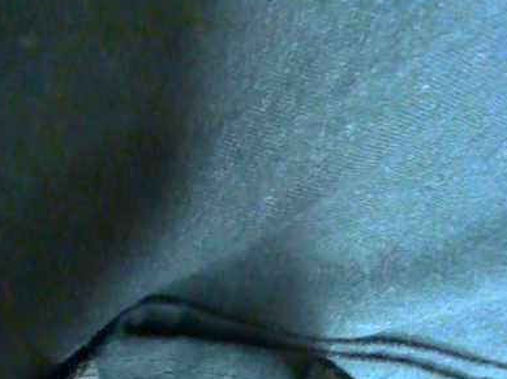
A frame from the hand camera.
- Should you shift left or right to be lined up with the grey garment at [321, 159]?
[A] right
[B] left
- [A] right
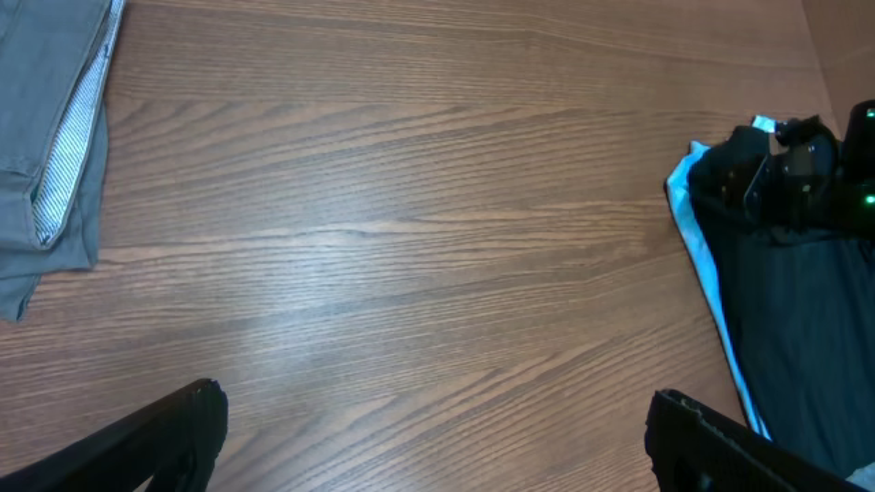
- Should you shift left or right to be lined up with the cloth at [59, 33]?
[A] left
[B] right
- [A] left
